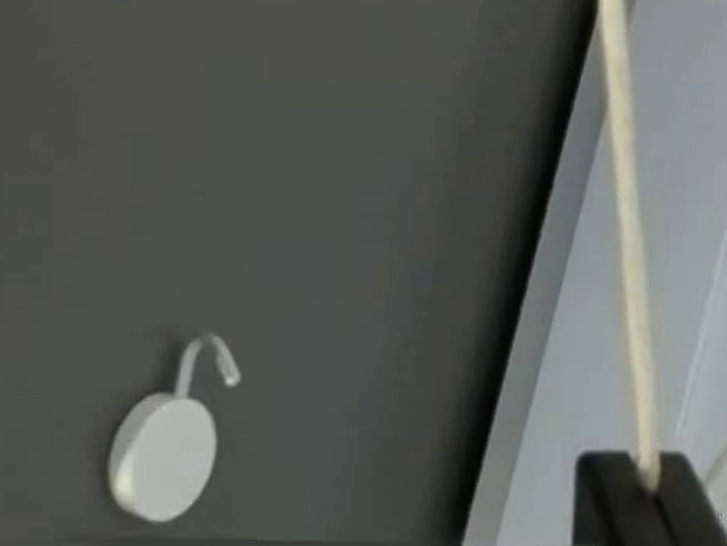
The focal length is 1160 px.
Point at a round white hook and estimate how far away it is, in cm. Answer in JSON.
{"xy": [162, 457], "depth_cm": 30.4}
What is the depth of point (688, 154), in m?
0.43
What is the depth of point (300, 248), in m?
0.34
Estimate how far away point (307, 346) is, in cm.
36.0
